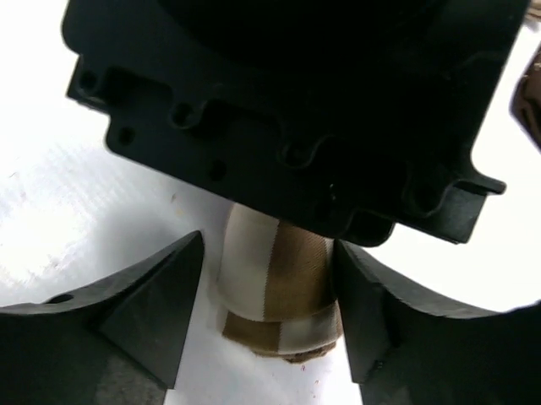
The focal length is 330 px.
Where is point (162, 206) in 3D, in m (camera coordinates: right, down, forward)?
(-0.051, 0.002, 0.147)

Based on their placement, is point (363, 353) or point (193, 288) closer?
point (363, 353)

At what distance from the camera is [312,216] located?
5.7 cm

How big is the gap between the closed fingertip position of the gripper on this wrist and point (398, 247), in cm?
8.8

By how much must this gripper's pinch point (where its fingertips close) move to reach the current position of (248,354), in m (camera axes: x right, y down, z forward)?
(-0.009, 0.055, 0.009)

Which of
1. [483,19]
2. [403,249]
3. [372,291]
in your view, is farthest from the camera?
[403,249]

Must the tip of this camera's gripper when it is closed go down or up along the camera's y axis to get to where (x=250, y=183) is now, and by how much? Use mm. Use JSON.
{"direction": "up", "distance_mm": 22}

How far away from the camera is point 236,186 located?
6.0 cm

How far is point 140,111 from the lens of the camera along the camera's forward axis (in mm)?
63

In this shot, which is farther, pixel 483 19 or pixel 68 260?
pixel 68 260

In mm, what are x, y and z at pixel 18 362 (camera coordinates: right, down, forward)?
(-40, 25, 51)

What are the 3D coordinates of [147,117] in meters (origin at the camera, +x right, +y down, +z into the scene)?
(-0.025, -0.016, 0.063)

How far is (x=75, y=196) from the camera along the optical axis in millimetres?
135

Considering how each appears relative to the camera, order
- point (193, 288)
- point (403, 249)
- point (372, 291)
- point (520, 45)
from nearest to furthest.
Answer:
1. point (372, 291)
2. point (193, 288)
3. point (403, 249)
4. point (520, 45)

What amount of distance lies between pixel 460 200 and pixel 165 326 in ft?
0.306

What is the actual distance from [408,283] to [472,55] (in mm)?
63

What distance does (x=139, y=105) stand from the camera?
63 mm

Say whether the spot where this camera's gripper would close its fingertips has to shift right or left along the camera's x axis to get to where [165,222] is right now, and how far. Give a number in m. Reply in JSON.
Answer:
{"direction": "left", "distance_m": 0.044}

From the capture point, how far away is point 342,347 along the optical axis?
178 millimetres

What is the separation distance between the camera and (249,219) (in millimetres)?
121

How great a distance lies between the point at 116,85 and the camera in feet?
0.205

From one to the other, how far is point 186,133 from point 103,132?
9.8 cm

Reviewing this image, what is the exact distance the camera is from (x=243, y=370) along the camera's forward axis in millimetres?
157

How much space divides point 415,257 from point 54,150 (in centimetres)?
19.2

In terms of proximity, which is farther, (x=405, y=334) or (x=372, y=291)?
(x=372, y=291)

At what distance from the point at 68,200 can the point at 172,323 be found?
6.8 centimetres

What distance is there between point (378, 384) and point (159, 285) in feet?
0.219
